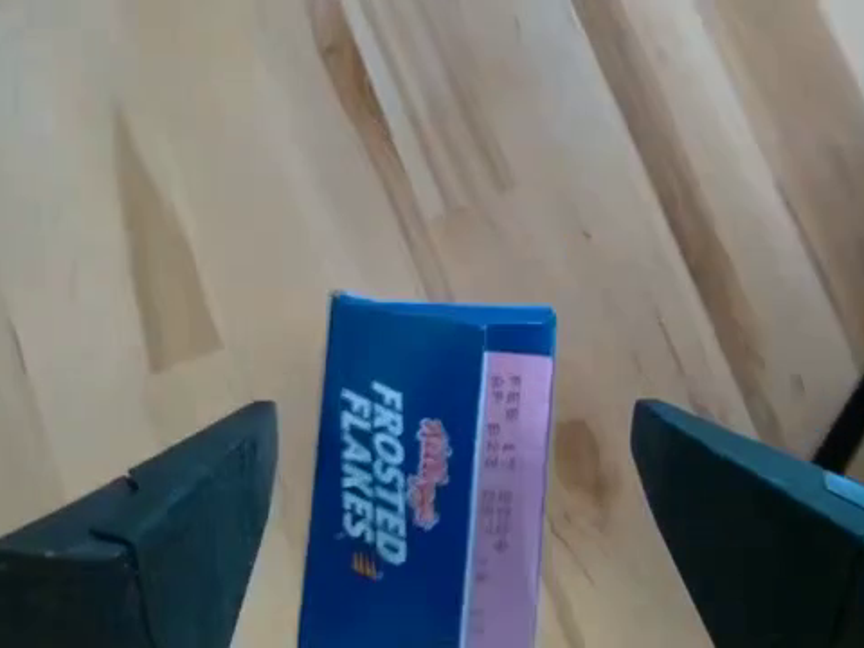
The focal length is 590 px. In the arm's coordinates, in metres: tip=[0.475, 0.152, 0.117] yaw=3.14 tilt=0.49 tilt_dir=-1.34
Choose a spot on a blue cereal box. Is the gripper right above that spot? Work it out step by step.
Blue cereal box: at (423, 555)
Spot straight below the gripper: (465, 425)
Offset right in the image ≈ -0.008 m
Offset up in the image ≈ -0.023 m
Image right, in the arm's axes = (cos(yaw), sin(yaw)) = (cos(3.14), sin(3.14)) = (-1.000, 0.002)
Image up, in the arm's axes = (-sin(yaw), cos(yaw)) = (-0.002, -1.000)
Move = offset right · image right + offset up · image up = -0.008 · (-1.000, 0.002) + (-0.023) · (-0.002, -1.000) = (0.008, 0.023) m
Target = tip + move = (0.475, 0.152) + (0.008, 0.023) = (0.483, 0.175) m
Distance to move = √(0.008² + 0.023²) = 0.024 m
Lined up (within 0.02 m)? 0.024 ≥ 0.02, so no
